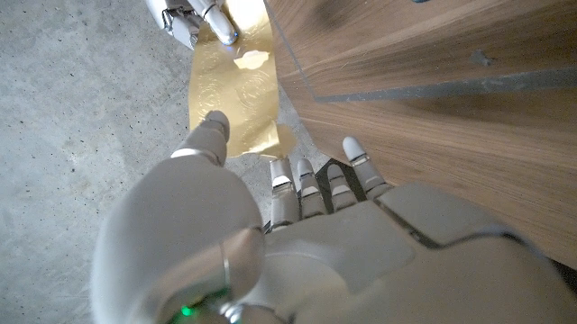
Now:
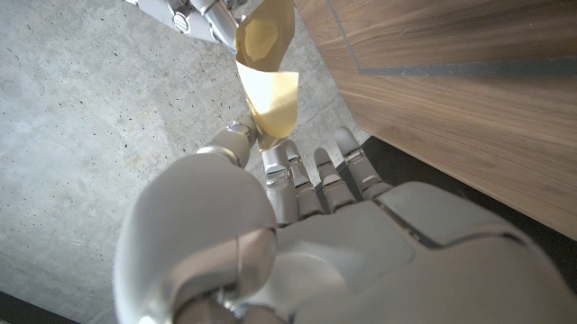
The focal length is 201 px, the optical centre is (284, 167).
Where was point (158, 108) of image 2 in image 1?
[116, 130]
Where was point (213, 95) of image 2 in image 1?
[178, 119]
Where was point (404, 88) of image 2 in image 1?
[350, 112]
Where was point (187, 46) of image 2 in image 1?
[152, 71]
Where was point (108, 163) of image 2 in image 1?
[48, 190]
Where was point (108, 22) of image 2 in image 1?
[67, 44]
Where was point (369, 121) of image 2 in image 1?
[327, 145]
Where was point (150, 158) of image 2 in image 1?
[101, 184]
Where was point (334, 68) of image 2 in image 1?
[294, 98]
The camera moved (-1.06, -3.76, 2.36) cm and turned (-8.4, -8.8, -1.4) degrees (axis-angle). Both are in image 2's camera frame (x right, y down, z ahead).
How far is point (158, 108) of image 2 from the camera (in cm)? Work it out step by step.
Match in image 1: (116, 130)
Lens distortion: small
With the camera's turn undone = (116, 130) rotated by (8.4, 8.8, 1.4) degrees = (159, 101)
Disparity in y = 101 - 108 = -7 px, too small to triangulate
Depth by eye ≈ 69.2 cm
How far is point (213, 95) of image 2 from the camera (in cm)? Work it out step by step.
Match in image 1: (178, 119)
Lens distortion: small, but non-square pixels can throw off triangulation
Depth by eye ≈ 70.7 cm
